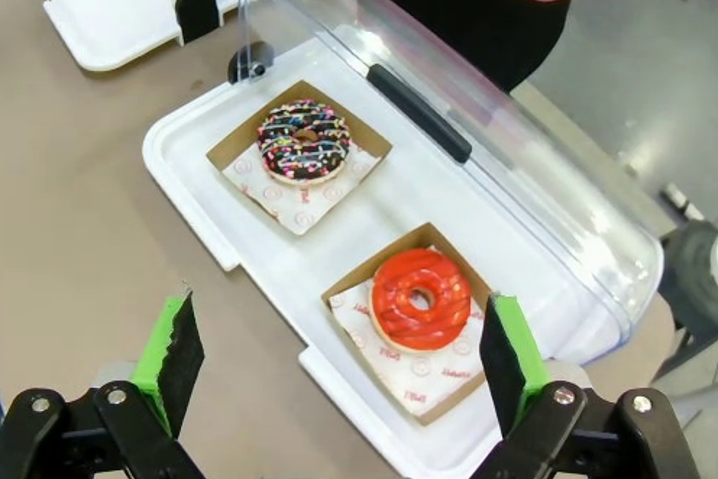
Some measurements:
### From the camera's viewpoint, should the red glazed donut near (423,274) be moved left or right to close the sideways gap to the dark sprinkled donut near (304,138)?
left

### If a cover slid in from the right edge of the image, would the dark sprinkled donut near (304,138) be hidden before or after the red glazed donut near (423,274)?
after

